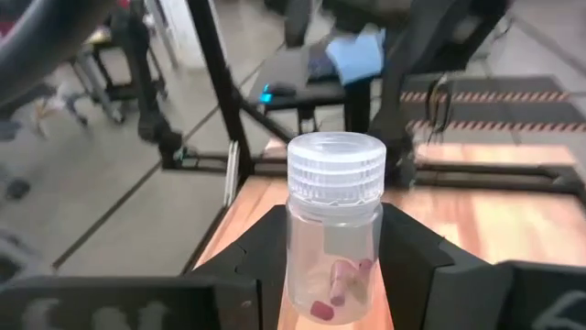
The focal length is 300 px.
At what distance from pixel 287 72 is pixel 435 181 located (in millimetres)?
843

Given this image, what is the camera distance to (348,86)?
3.340 feet

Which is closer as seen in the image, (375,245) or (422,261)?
(422,261)

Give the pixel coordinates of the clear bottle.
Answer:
[334,228]

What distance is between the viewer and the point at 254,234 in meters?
0.080

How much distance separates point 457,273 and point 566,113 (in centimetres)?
325.1

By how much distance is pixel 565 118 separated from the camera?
232.9cm

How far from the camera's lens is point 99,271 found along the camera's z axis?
1713mm

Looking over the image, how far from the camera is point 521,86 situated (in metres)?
2.855

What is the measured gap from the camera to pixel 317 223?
96mm

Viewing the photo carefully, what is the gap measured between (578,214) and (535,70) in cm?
343.2

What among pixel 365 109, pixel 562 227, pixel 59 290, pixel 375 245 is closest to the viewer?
pixel 59 290

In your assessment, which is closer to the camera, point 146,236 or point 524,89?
point 146,236

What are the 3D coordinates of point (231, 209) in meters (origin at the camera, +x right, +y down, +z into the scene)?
(-0.158, 0.104, 0.722)

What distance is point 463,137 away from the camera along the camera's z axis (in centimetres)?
229.9

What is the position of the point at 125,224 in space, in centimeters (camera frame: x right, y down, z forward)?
(-118.2, 39.7, 203.4)

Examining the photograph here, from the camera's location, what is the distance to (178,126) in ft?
9.979

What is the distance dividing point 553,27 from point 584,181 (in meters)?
5.018
